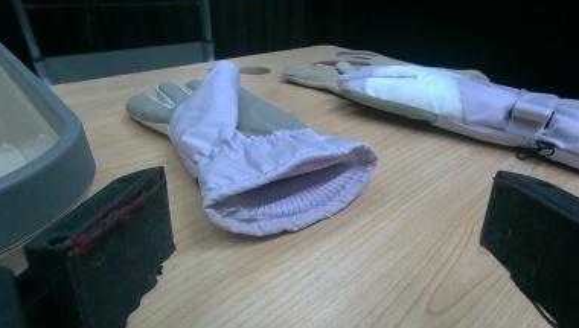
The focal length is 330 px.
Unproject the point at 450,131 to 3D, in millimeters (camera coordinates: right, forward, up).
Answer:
(161, 328, 32)

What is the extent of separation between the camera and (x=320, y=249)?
18.4cm

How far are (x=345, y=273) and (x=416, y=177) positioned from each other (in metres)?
0.12

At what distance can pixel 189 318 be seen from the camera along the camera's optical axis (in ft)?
0.47

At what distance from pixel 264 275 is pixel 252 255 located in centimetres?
1.5

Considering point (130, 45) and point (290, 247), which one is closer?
point (290, 247)

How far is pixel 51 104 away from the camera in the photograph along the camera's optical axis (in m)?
0.12

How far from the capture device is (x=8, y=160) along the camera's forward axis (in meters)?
0.25

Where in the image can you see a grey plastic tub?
(19,164)

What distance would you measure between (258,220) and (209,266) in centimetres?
3.6

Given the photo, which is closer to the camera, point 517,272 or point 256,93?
point 517,272

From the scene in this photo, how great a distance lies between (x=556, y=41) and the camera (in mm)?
539

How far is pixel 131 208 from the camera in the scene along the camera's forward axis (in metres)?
0.07

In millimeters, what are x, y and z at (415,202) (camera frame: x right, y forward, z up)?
(87, 225, -26)

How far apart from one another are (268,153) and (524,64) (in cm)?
60.3

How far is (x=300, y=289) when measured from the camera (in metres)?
0.16

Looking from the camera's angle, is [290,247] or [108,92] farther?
[108,92]

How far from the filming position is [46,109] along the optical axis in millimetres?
120
